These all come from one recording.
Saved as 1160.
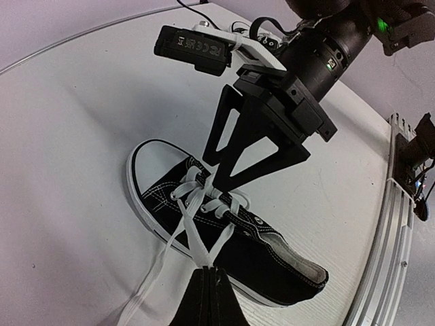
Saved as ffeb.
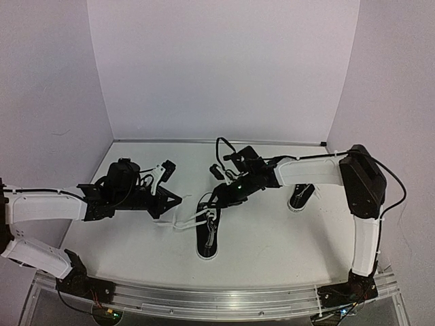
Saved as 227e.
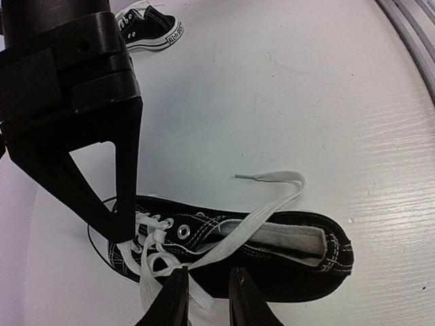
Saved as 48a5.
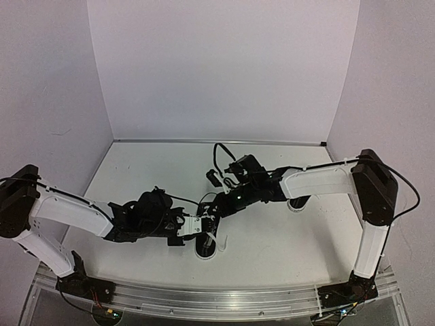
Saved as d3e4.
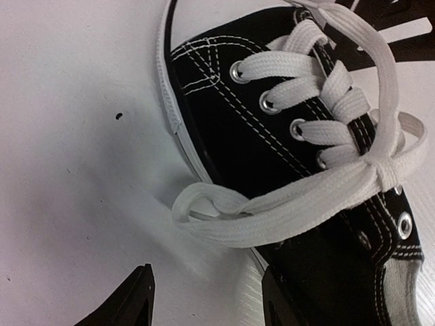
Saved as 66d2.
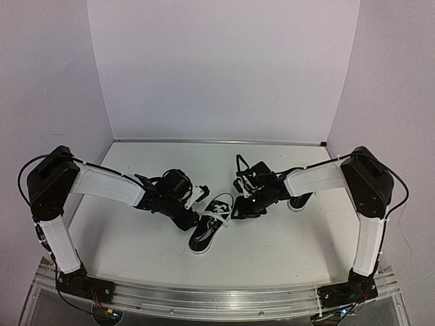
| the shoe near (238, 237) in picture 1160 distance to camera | 21.7 cm |
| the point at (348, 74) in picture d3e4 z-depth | 7.0 cm |
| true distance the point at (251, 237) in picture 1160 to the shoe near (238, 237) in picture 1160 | 1.3 cm |
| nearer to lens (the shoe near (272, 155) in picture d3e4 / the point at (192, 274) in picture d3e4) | The shoe near (272, 155) in picture d3e4 |
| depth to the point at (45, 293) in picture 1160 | 16.9 cm |
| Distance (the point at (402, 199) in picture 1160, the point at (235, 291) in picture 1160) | 39.7 cm |
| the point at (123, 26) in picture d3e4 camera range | 13.1 cm |
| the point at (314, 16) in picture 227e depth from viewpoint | 22.1 cm |
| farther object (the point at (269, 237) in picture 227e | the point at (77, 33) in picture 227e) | The point at (269, 237) in picture 227e |
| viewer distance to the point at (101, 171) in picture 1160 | 26.4 cm |
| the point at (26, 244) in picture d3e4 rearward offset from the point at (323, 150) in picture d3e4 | 3.8 cm |
